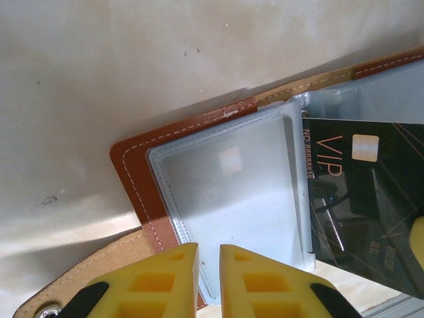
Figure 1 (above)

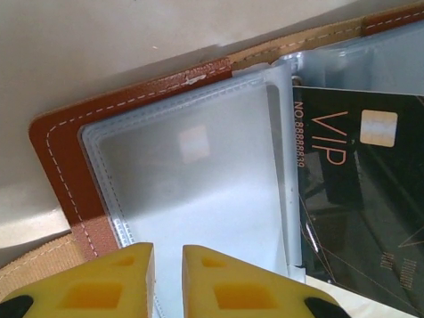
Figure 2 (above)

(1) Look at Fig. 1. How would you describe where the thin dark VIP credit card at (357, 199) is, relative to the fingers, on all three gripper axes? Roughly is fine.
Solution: Right by 0.06 m, up by 0.01 m, forward by 0.02 m
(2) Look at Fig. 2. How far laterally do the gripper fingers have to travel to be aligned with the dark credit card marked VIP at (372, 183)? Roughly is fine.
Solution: Right by 0.06 m
